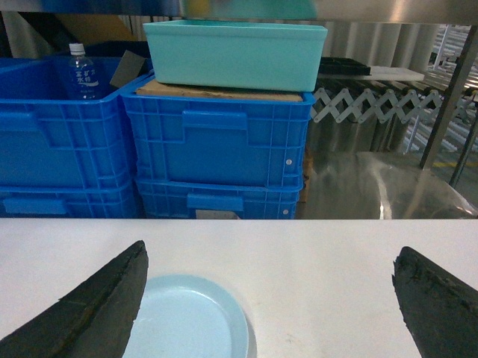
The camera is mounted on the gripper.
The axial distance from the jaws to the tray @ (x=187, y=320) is 15 centimeters.
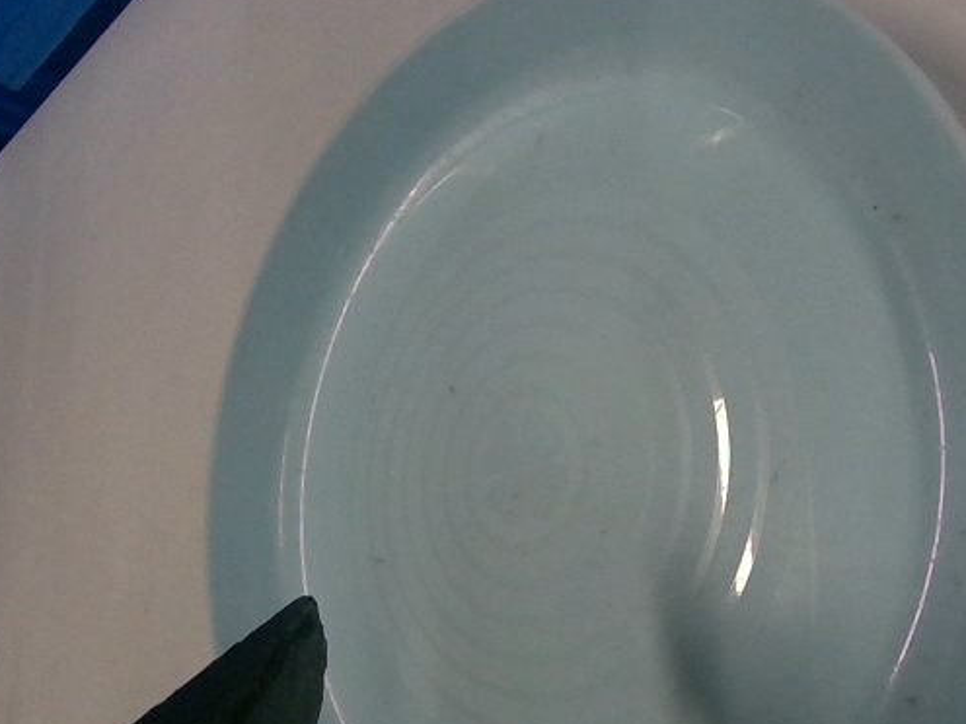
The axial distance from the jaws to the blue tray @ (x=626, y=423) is 4 centimeters.
